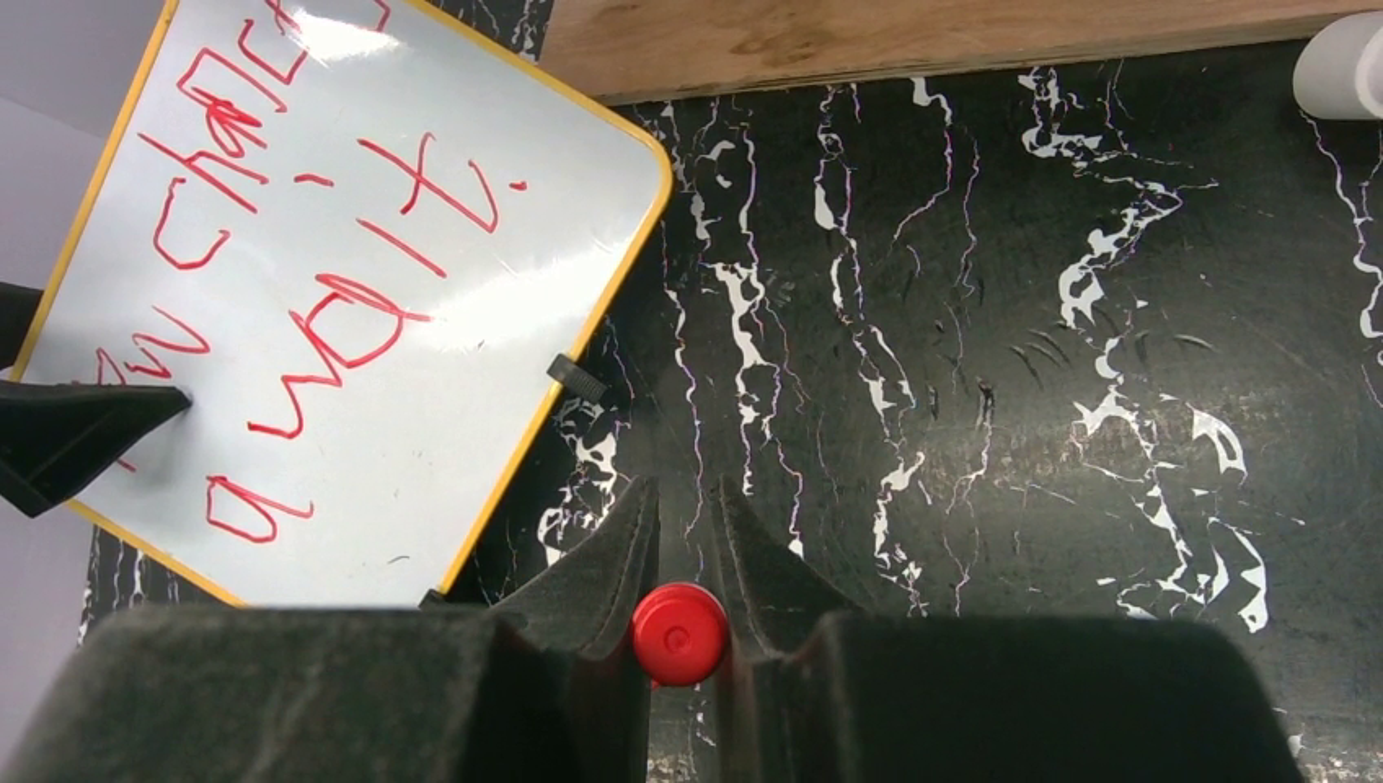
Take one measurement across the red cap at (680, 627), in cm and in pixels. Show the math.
Actual span ~ 1.3 cm
Edges: (680, 583), (680, 685)
Span in the image = 685 - 583 = 102 px
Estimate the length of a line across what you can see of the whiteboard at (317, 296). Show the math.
Actual span ~ 27.6 cm
Edges: (97, 173), (540, 422)
Span in the image = sqrt((540 - 97)**2 + (422 - 173)**2) = 508 px
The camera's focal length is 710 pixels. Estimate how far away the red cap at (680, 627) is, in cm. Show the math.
Distance = focal length * actual span / span in the image = 710 * 1.3 / 102 = 9.0 cm
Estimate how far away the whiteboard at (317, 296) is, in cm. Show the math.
Distance = focal length * actual span / span in the image = 710 * 27.6 / 508 = 38.6 cm
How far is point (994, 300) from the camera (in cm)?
30.5
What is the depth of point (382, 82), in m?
0.37
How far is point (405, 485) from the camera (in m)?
0.39
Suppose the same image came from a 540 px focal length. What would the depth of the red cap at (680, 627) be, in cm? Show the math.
Distance = focal length * actual span / span in the image = 540 * 1.3 / 102 = 6.9 cm
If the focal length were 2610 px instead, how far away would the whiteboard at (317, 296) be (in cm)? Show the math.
Distance = focal length * actual span / span in the image = 2610 * 27.6 / 508 = 141.8 cm
